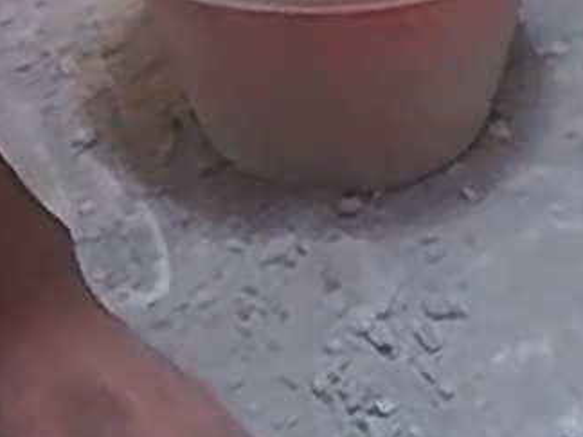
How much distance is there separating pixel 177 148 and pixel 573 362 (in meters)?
0.239

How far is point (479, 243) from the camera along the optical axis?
0.655 meters

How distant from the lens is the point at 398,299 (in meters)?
0.622

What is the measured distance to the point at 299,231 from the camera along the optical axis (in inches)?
25.87

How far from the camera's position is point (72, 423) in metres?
0.445

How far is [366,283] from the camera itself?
2.025ft

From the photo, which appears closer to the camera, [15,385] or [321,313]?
[15,385]

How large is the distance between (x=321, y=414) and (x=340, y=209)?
0.126 meters

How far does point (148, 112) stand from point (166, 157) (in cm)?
2.9

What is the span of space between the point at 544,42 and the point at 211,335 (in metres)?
0.270

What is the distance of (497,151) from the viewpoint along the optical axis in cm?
69.6

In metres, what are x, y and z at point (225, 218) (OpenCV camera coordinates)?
(-0.032, 0.000, 0.678)

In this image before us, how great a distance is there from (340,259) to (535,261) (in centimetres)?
9.6

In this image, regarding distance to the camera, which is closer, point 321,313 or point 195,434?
point 195,434

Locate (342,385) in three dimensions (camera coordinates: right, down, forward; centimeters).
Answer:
(2.2, 7.2, 58.8)

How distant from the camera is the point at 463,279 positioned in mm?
634

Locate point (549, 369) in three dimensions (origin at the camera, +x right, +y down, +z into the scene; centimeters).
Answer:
(11.5, 6.7, 59.9)

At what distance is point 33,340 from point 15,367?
0.010 meters

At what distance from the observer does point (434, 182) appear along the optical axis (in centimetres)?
67.8

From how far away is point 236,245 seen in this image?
662mm
